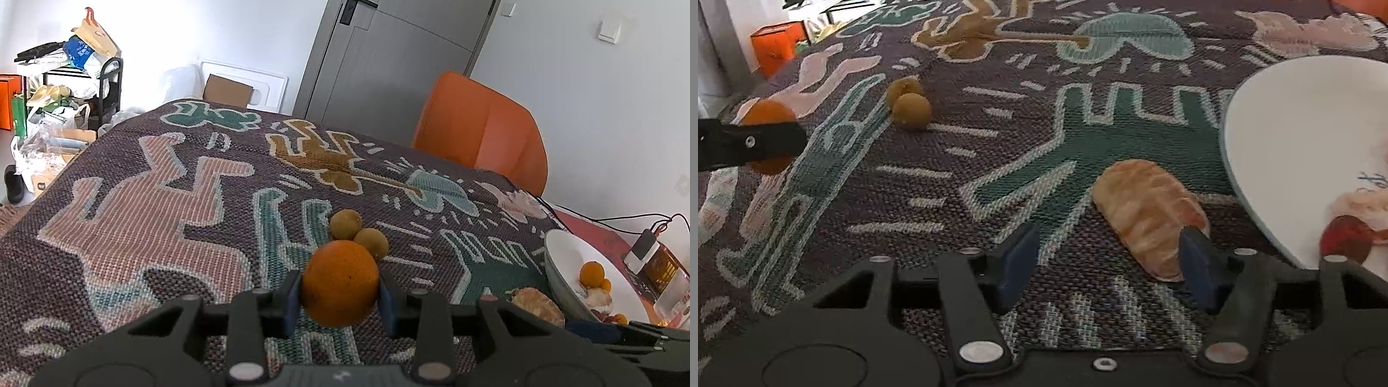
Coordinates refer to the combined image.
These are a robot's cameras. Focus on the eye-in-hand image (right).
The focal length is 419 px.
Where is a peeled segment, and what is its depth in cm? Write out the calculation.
Location: (1146, 214)
Endpoints: (1122, 244), (1182, 185)
Span in pixels = √((1182 - 1122)² + (244 - 185)²) = 84 px
Physical span ≈ 3.7 cm
Distance from the camera = focal length · physical span / span in pixels = 419 · 3.7 / 84 = 18.5 cm
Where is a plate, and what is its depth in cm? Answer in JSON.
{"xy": [1289, 122], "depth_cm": 22.6}
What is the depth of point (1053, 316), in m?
0.159
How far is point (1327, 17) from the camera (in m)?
0.404
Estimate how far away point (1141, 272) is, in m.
0.173
